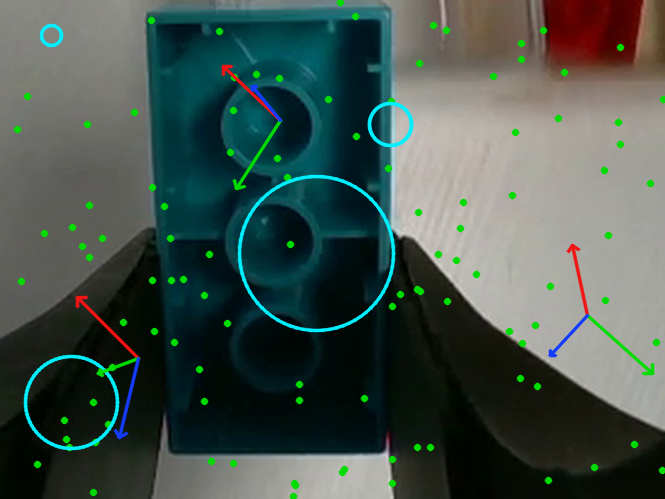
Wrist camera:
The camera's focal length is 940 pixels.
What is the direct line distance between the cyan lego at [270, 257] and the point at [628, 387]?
around 195 millimeters
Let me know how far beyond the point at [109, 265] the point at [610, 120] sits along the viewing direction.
around 161 millimeters
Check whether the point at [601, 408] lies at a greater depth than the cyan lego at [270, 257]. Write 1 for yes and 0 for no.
0
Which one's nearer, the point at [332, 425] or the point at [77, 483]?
the point at [77, 483]
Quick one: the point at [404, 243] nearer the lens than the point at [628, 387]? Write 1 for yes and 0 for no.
1
